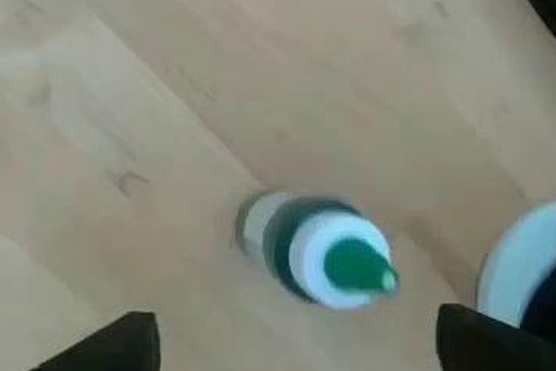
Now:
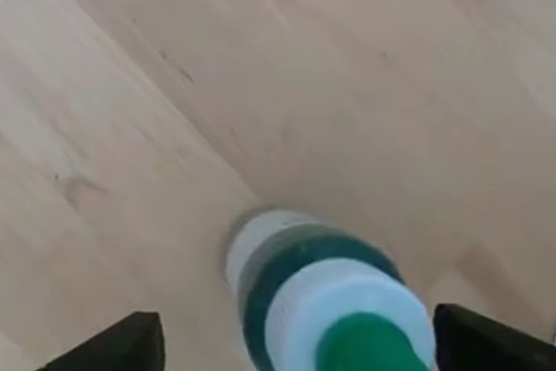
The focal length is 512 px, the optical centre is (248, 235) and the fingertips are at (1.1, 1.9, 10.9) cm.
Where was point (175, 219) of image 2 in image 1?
[200, 201]
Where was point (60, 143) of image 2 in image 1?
[114, 148]
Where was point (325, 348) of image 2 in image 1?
[328, 262]
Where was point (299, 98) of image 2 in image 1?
[288, 108]
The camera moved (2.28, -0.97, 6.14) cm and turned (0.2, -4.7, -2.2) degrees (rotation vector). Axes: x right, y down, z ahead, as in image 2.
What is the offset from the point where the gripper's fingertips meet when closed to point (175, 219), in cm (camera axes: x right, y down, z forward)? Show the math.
In image 1: (200, 201)
Lens distortion: small
With the camera's turn undone = (200, 201) rotated by (-0.2, 4.7, 2.2) degrees = (243, 202)
Shift in x = 243 - 175 = 68 px
Pixels from centre = 243 - 248 = -5 px
Depth = (focal length · move right - pixels from centre · move ahead) / shift = (512 · 2.28 - (-5) · 6.14) / 68 = (1167.36 - (-30.7)) / 68 = 1198.06 / 68 = 17.6 cm
Right of the camera = (x - centre x) · depth / focal length = (175 - 248) · 17.6 / 512 = -2.5 cm
Down from the camera = (y - centre y) · depth / focal length = (219 - 235) · 17.6 / 512 = -0.6 cm
From the fingertips = (right, down, depth) - fingertips = (-2.5, -0.6, 17.6) - (1.1, 1.9, 10.9) = (-3.6, -2.5, 6.7) cm
Between the fingers? no
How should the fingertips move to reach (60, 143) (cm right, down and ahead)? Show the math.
In image 1: (114, 148)
Lens distortion: small
With the camera's turn undone = (114, 148) rotated by (-0.2, 4.7, 2.2) degrees = (161, 147)
Shift in x = 161 - 60 = 101 px
Pixels from centre = 161 - 248 = -87 px
Depth = (focal length · move right - pixels from centre · move ahead) / shift = (512 · 2.28 - (-87) · 6.14) / 101 = (1167.36 - (-534.18)) / 101 = 1701.54 / 101 = 16.8 cm
Right of the camera = (x - centre x) · depth / focal length = (60 - 248) · 16.8 / 512 = -6.2 cm
Down from the camera = (y - centre y) · depth / focal length = (143 - 235) · 16.8 / 512 = -3.0 cm
From the fingertips = (right, down, depth) - fingertips = (-6.2, -3.0, 16.8) - (1.1, 1.9, 10.9) = (-7.3, -4.9, 5.9) cm
Between the fingers? no
